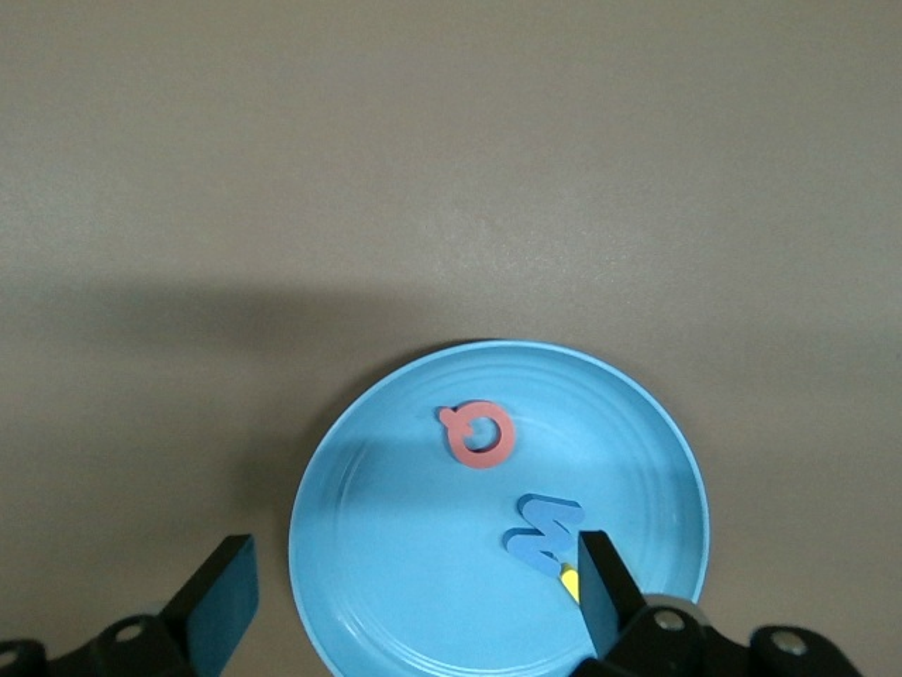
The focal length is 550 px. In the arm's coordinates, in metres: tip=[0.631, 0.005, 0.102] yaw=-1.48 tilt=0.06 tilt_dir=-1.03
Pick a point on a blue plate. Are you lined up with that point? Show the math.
Blue plate: at (381, 536)
Going straight down, the gripper lands at: (417, 448)
Gap right in the image: about -0.018 m
Gap up in the image: about -0.044 m
Image right, in the arm's axes = (cos(yaw), sin(yaw)) = (cos(-1.48), sin(-1.48)) = (0.091, -0.996)
Image up, in the arm's axes = (-sin(yaw), cos(yaw)) = (0.996, 0.091)
Move = gap right * image right + gap up * image up = -0.018 * (0.091, -0.996) + (-0.044) * (0.996, 0.091) = (-0.045, 0.014) m
Goal = tip + move = (0.631, 0.005) + (-0.045, 0.014) = (0.586, 0.019) m
Length of the move = sqrt((-0.045)^2 + 0.014^2) = 0.047 m
Lined up (within 0.02 m)? 0.047 >= 0.02, so no
